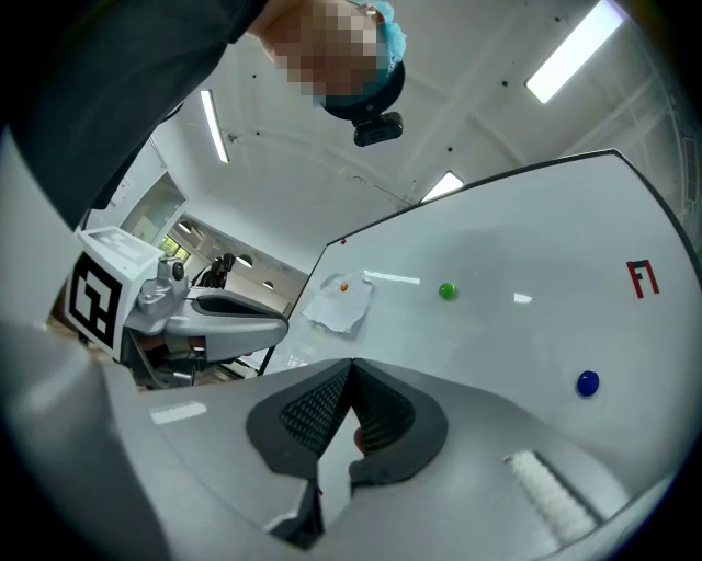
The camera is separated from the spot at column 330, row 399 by 3.1 inches.
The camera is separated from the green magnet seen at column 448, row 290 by 10.9 inches.
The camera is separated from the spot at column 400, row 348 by 11.5 inches.
